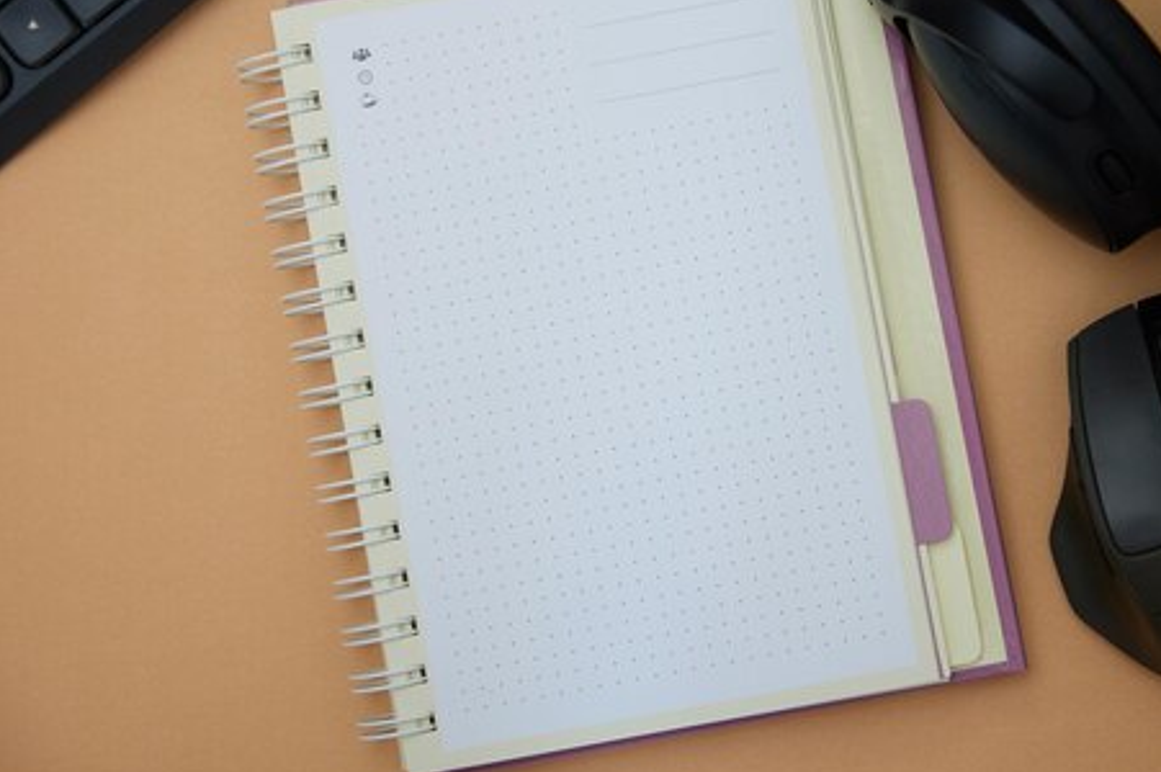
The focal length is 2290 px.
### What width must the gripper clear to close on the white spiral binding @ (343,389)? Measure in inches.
0.7

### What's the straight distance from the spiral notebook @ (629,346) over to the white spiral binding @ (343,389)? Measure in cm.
8.0

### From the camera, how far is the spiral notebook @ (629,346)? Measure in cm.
62.7

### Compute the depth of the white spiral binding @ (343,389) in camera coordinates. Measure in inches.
24.9

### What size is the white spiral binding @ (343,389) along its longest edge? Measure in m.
0.194

